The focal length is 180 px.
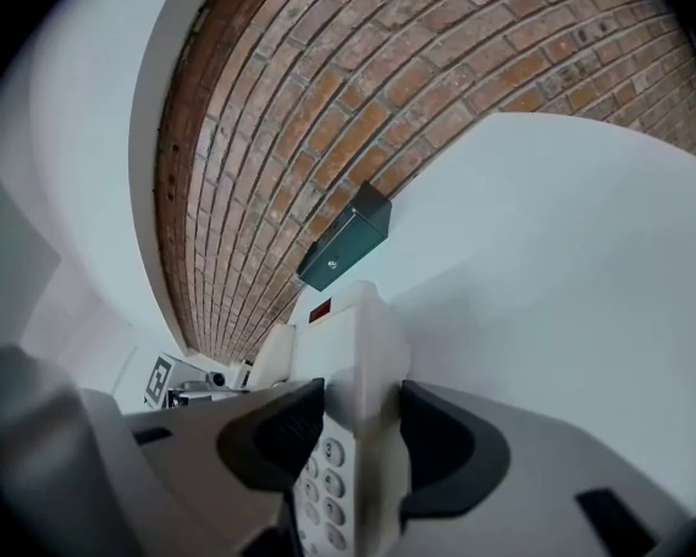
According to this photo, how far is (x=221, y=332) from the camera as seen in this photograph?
125.3 centimetres

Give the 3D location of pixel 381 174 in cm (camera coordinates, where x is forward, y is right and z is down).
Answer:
(39.5, 7.4, -24.2)

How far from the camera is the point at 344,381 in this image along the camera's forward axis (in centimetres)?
9.3

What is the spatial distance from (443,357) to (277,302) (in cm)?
79.7

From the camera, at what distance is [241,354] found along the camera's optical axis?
153.3cm

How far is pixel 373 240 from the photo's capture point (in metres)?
0.322

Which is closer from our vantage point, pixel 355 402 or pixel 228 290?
pixel 355 402

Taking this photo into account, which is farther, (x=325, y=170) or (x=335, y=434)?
(x=325, y=170)

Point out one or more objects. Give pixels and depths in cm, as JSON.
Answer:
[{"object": "desk telephone", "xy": [348, 346], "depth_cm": 10.0}]

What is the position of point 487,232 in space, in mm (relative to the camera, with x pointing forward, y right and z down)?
(146, 131, -46)

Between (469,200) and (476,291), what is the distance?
12.8 cm

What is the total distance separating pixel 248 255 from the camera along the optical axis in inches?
25.59

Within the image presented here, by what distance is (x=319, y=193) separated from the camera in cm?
45.4

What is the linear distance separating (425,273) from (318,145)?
0.380m

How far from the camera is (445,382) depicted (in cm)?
11.2

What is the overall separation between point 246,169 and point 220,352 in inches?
76.75

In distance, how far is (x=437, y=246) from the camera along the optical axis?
199mm

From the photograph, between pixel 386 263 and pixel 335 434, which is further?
pixel 386 263
